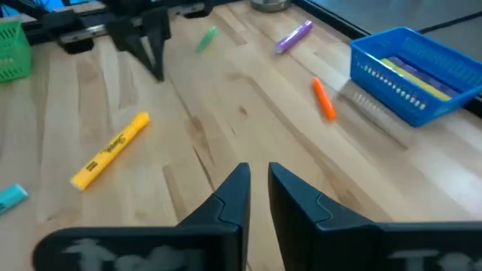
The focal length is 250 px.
1. After rotating the picture half a turn, is the teal marker at column 13, row 194 on the left or right of the purple marker at column 290, row 40?
Right
2. If the yellow marker at column 84, row 177 were moved halfway toward the purple marker at column 290, row 40, would it then be right of the purple marker at column 290, row 40 in the camera's view?
No
3. Poking the yellow marker at column 84, row 177 so it moves toward the image's vertical centre line: right or left side?
Left
4. If the yellow marker at column 84, row 177 and the purple marker at column 290, row 40 swapped places, would the yellow marker at column 84, row 177 look bigger to the camera afterward?
No
5. Which word, left or right, makes 'the teal marker at column 13, row 194 is not to the ___ of the gripper' true from the camera's view?
Right
